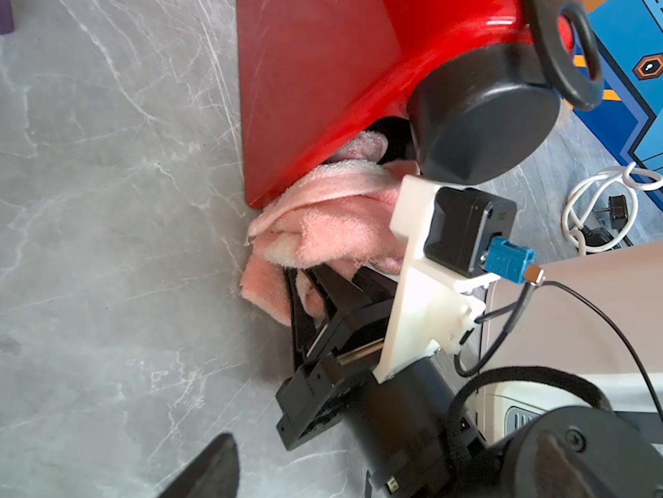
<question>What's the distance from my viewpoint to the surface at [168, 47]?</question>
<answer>26.8 centimetres</answer>
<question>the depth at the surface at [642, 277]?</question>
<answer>24.4 centimetres</answer>
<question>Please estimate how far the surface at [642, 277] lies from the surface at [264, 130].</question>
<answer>28.1 centimetres</answer>
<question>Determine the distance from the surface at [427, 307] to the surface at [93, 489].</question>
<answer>17.8 centimetres</answer>
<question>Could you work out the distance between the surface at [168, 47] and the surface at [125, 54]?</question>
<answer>2.6 centimetres</answer>
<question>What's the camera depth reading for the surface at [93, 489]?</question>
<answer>20.3 centimetres</answer>
